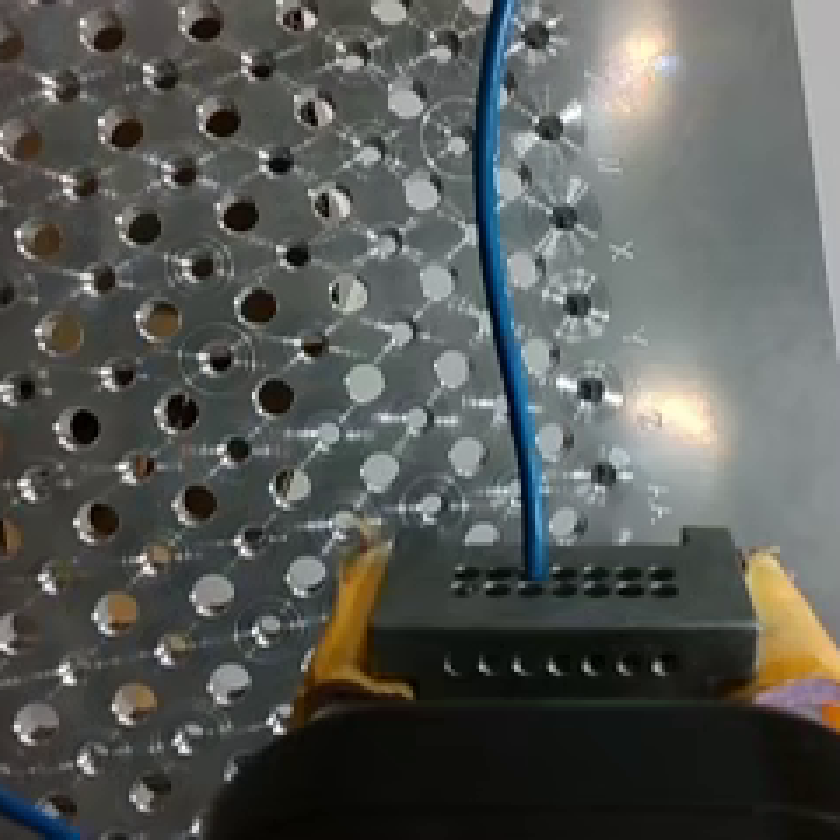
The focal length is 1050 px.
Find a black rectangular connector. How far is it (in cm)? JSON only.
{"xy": [638, 628], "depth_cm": 10.5}
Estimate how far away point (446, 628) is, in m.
0.104
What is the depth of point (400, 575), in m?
0.113
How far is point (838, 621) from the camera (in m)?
0.258
